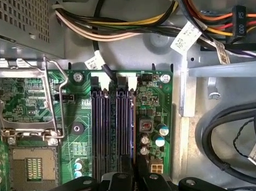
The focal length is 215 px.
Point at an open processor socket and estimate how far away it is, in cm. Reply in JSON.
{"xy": [31, 171], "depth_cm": 18.6}
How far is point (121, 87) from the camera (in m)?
0.17
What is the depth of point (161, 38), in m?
0.18
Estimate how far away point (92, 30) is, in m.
0.17
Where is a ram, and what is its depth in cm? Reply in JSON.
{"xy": [130, 133], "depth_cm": 16.2}
